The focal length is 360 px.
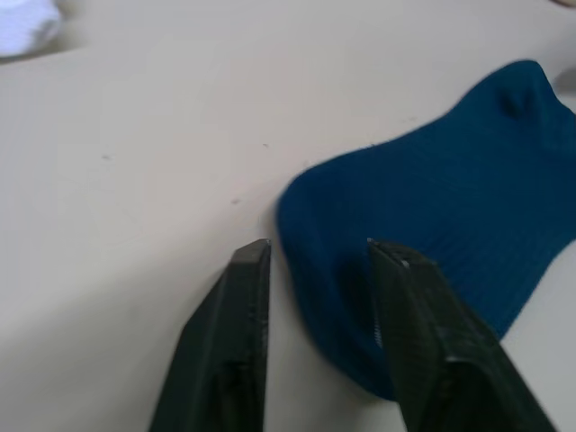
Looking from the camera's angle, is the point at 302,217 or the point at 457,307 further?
the point at 302,217

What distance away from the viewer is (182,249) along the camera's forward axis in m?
0.11

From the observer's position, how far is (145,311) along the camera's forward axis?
0.311 feet

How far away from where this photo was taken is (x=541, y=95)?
19.1 centimetres

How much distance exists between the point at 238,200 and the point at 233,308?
0.186 ft

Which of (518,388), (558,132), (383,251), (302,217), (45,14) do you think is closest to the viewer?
(518,388)

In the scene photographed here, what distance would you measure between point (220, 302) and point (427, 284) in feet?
0.13

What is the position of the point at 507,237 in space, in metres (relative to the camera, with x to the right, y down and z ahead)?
(0.080, 0.009, 0.126)

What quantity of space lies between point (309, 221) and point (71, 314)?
68 mm

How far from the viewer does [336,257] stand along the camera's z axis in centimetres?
10.3

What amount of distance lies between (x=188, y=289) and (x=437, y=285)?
6.5cm

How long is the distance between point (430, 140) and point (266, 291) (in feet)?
0.36

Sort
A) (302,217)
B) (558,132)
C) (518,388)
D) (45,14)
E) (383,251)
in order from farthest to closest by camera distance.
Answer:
(558,132)
(45,14)
(302,217)
(383,251)
(518,388)

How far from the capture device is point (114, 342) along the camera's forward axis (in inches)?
3.49

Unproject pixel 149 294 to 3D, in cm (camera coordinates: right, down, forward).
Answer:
(-3.7, 2.2, 9.7)

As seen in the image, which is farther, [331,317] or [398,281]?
[331,317]

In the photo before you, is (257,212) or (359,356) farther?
(257,212)

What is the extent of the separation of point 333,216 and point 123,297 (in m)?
0.06

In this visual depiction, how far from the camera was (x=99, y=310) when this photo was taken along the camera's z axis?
92 millimetres

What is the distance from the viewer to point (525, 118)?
18.3 cm

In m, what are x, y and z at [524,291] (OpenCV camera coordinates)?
(0.081, 0.027, 0.119)

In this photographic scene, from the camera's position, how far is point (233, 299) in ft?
0.22

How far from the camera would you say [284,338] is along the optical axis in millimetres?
94
